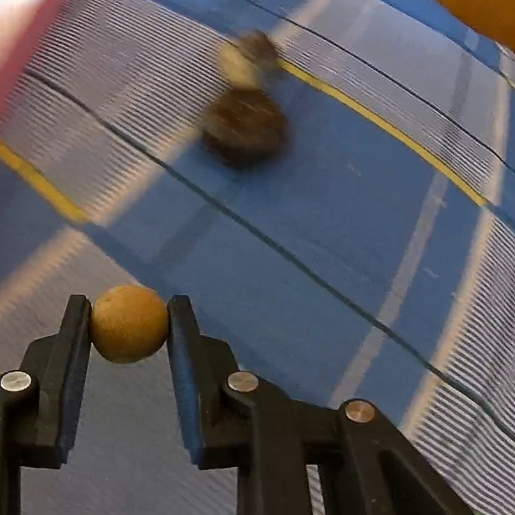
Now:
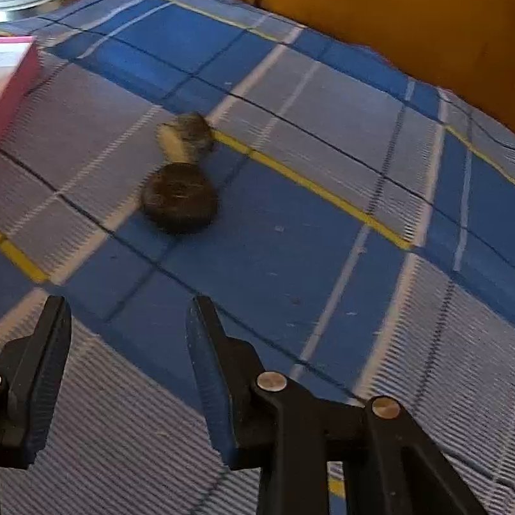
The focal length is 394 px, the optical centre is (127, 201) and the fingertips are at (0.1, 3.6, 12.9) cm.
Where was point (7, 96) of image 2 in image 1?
[37, 15]
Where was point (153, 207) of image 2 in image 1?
[214, 135]
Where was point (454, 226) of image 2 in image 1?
out of view
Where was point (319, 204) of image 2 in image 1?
[393, 145]
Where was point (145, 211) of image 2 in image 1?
[204, 139]
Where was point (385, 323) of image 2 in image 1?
[462, 287]
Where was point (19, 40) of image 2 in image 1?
out of view
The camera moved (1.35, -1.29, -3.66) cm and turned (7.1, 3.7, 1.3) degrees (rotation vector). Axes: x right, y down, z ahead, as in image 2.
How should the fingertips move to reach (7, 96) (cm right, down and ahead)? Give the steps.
Same point in image 1: (37, 15)
Lens distortion: too large to triangulate
Estimated depth ≈ 27.1 cm
Right of the camera ≈ -8.8 cm
Down from the camera ≈ -7.7 cm
Offset = (right, down, depth) - fingertips = (-8.8, -7.7, 27.1) - (0.1, 3.6, 12.9) = (-8.9, -11.3, 14.2) cm
Between the fingers? no
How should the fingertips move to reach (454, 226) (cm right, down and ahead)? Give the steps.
Same point in image 1: out of view, so can't triangulate
Estimated depth ≈ 21.3 cm
Right of the camera ≈ 23.9 cm
Down from the camera ≈ 1.8 cm
Offset = (right, down, depth) - fingertips = (23.9, 1.8, 21.3) - (0.1, 3.6, 12.9) = (23.8, -1.8, 8.4) cm
Between the fingers? no
